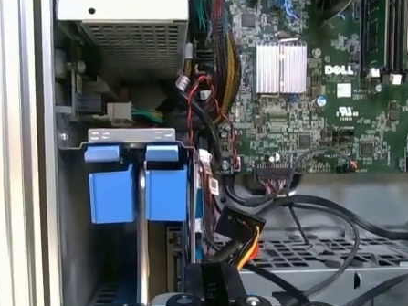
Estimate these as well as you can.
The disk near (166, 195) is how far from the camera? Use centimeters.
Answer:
Approx. 18.5 centimeters.
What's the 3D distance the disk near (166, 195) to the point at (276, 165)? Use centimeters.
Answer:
Approx. 16.7 centimeters.
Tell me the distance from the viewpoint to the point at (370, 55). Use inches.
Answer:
Approx. 12.7 inches.
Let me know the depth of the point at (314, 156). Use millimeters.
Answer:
Approx. 333 millimeters.
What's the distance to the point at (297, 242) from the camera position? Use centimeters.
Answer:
Approx. 32.3 centimeters.
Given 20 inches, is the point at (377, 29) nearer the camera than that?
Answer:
Yes.
